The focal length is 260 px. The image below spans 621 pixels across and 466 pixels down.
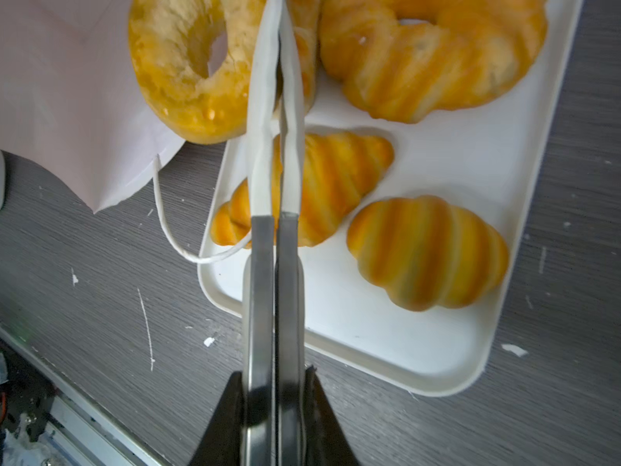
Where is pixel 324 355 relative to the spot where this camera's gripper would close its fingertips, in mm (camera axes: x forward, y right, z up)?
(118, 24, -40)

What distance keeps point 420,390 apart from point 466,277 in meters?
0.080

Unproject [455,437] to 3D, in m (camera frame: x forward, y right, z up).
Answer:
(0.191, 0.095, -0.129)

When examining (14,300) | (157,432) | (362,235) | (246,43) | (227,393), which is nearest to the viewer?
(227,393)

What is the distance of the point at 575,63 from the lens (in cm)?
19.9

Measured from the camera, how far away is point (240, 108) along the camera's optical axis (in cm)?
11.9

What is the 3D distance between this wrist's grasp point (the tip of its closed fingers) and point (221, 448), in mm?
40

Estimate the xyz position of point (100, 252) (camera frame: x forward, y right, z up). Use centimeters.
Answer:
(26.3, -23.8, -2.1)

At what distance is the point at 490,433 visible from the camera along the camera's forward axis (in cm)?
18.8

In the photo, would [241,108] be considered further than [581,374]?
No

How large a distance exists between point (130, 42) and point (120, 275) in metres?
0.224

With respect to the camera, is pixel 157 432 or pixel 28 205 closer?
pixel 157 432

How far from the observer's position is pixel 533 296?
0.191m

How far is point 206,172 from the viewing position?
244 millimetres

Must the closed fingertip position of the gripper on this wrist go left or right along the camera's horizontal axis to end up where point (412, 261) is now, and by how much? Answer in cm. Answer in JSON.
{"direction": "right", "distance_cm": 7.2}

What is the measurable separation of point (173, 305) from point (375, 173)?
214 mm

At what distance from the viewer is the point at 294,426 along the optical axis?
0.072m

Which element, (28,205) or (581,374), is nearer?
(581,374)

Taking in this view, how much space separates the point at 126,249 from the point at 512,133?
13.64 inches

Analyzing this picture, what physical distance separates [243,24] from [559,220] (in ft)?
0.712

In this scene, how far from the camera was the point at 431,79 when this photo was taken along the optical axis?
17.4 cm

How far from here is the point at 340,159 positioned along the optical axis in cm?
18.2

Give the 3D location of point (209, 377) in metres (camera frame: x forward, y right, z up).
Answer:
(0.226, -0.094, -0.124)

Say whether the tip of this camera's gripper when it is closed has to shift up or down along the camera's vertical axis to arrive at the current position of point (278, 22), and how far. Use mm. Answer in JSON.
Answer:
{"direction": "up", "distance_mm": 115}

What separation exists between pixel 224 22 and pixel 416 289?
0.558 ft

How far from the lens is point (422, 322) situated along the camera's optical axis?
0.198 metres

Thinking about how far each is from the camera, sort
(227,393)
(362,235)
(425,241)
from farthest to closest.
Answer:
(362,235)
(425,241)
(227,393)
